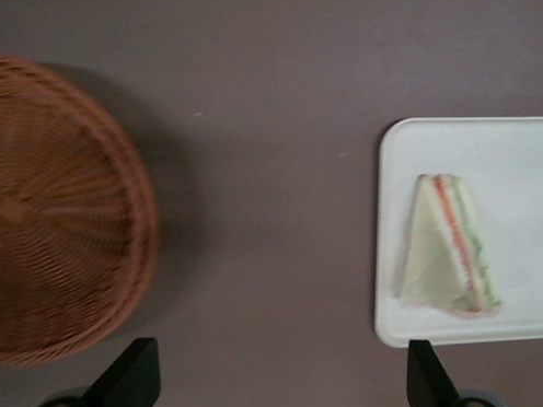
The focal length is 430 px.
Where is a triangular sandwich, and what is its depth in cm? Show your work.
Pixel: (449, 248)
Edges: (449, 312), (460, 179)
Size in the image = sqrt((460 - 449)**2 + (312 - 179)**2) = 133 px
True size ~ 15.0 cm
Distance from the camera = focal length * true size / size in the image = 430 * 15.0 / 133 = 48.5 cm
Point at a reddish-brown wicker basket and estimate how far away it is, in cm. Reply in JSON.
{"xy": [42, 225], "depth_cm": 42.1}
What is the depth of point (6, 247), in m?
0.423
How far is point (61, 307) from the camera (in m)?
0.441
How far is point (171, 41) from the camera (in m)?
0.400
